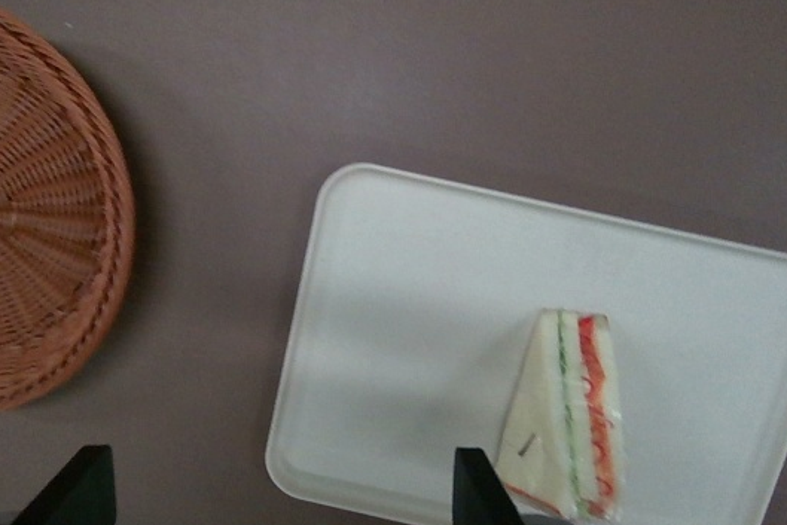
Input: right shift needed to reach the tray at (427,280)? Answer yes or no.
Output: yes
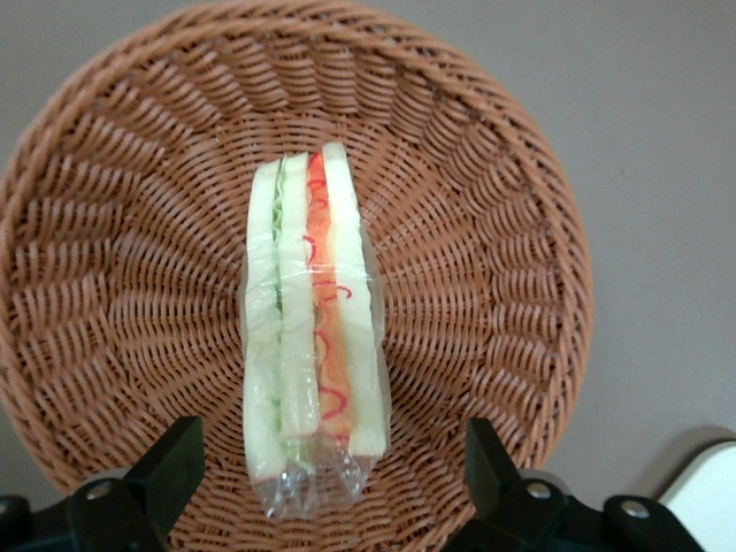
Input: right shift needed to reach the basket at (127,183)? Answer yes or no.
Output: no
